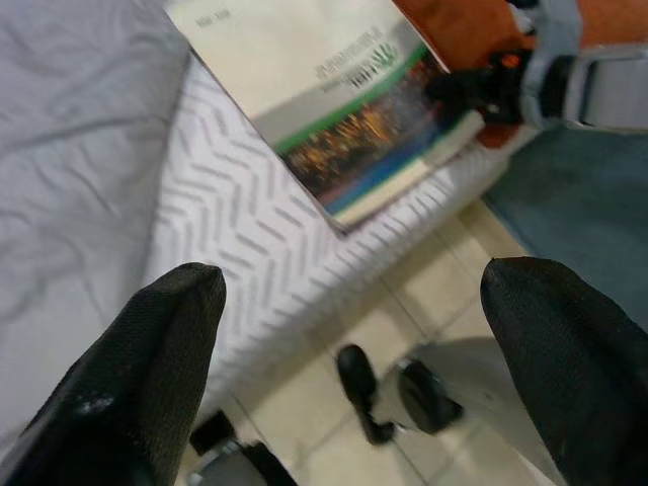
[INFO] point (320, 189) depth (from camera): 0.367 metres.
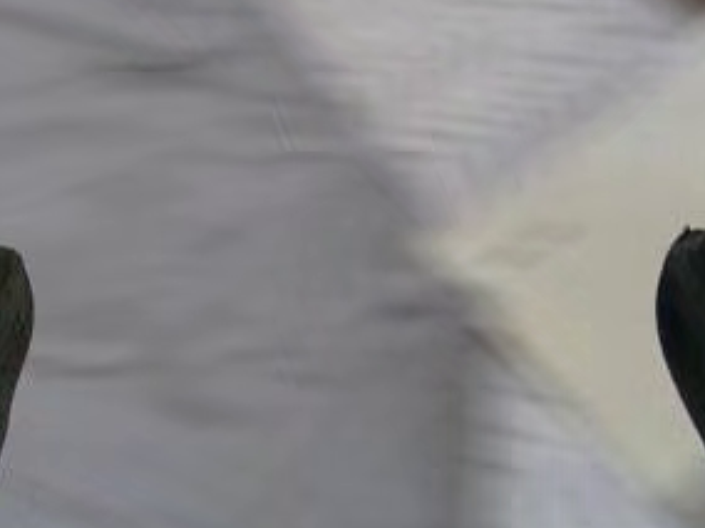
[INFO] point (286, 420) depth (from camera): 0.367 metres.
